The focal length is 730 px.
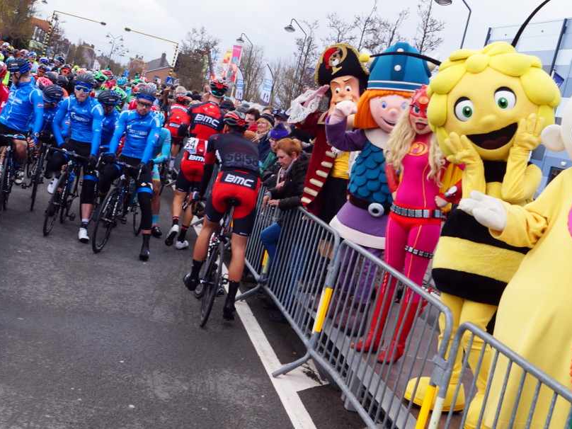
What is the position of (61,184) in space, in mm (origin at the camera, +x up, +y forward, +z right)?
(381, 9360, -2839)

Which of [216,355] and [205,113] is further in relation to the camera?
[205,113]

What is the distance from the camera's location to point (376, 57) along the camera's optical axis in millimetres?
5894

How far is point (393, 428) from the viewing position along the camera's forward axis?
3.89m

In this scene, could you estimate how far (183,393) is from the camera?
4.76 meters

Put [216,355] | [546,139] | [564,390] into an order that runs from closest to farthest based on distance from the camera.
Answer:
1. [564,390]
2. [546,139]
3. [216,355]

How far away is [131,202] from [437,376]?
719 cm

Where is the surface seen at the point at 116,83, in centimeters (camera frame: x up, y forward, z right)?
(299, 1682, -386)

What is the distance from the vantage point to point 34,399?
4291 millimetres

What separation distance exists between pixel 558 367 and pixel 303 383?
7.73ft

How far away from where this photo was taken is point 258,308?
735 cm

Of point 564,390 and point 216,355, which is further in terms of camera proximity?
point 216,355

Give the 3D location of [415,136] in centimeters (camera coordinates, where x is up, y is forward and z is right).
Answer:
(55, 507, 90)

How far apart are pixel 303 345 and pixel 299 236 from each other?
0.94 metres

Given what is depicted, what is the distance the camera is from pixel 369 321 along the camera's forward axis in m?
4.75

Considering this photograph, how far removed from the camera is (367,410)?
15.5 ft

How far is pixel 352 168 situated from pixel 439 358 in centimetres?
251

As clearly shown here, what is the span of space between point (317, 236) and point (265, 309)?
5.62 ft

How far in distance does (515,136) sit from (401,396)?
64.8 inches

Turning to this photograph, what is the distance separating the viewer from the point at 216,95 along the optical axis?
1212 centimetres

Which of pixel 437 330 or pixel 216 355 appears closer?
pixel 437 330

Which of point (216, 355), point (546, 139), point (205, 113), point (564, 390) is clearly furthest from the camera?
point (205, 113)

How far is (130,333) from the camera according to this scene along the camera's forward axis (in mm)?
5794
